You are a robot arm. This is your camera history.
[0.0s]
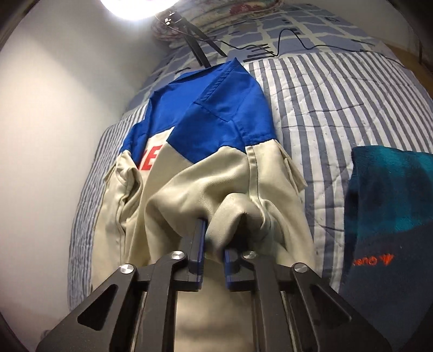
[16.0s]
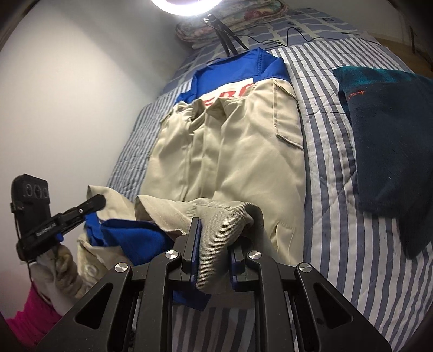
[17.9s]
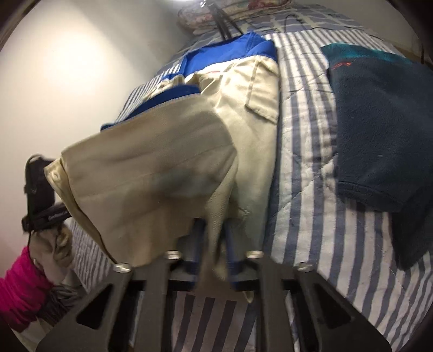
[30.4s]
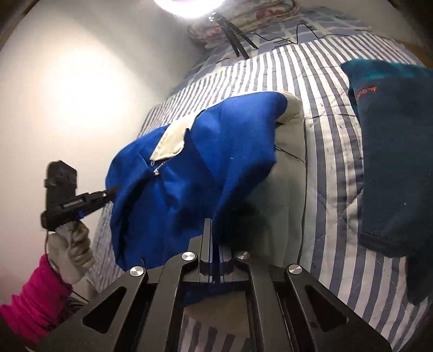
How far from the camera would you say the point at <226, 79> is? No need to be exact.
Roughly 41 centimeters
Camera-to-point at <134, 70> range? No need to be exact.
Roughly 57 centimeters
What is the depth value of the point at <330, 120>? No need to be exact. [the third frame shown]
Roughly 15 centimeters
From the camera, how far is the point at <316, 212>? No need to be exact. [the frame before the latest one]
Roughly 12 centimeters
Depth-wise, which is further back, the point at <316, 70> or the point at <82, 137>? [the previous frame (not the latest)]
The point at <82, 137>
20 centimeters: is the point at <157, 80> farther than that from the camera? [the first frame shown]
Yep
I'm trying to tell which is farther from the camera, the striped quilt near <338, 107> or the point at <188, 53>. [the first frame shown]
The point at <188, 53>
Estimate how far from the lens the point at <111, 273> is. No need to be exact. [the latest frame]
Roughly 28 centimeters
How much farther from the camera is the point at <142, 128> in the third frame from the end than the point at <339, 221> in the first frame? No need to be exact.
43 centimeters
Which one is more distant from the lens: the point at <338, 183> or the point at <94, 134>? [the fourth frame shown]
The point at <94, 134>
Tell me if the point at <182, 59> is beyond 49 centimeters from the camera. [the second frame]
Yep
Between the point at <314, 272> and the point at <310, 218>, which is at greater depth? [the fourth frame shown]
The point at <310, 218>
